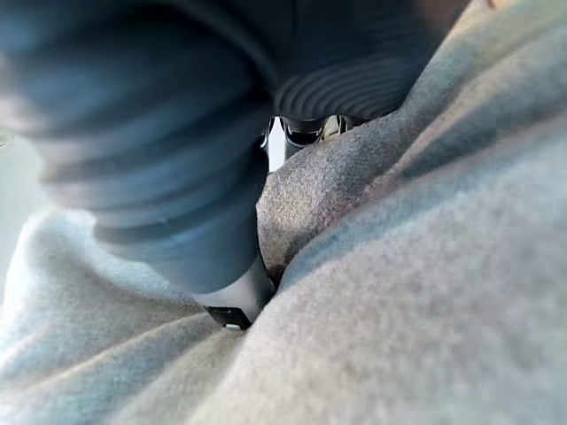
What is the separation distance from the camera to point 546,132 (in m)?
0.064

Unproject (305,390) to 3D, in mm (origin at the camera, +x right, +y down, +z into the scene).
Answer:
(7, 38, 61)

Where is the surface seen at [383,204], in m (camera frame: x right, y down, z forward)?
(0.033, -0.006, 0.084)

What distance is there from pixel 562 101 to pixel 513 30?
0.047 m

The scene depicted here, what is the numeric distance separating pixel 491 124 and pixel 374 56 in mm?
43

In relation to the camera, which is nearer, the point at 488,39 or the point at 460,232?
the point at 460,232

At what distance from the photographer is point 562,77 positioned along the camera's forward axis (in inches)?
2.88

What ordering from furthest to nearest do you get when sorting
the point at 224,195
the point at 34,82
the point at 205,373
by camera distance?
the point at 205,373 > the point at 224,195 > the point at 34,82

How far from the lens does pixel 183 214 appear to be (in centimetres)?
5.9

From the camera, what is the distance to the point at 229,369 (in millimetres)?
84

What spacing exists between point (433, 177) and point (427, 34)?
1.45 inches

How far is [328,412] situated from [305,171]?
0.076m

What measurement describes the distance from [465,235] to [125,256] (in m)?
0.078

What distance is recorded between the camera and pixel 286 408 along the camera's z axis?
6.1cm

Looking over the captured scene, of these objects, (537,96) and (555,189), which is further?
(537,96)

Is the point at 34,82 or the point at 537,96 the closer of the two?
the point at 34,82

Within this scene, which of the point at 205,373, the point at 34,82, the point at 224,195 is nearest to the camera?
the point at 34,82

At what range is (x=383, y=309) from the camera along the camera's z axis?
6.3 cm

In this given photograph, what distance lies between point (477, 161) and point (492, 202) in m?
0.017

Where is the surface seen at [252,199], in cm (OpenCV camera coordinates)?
(-0.6, -0.6, 6.8)

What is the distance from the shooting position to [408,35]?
0.212 ft

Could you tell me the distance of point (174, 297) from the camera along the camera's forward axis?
0.104m

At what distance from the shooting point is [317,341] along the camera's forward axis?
2.65 inches
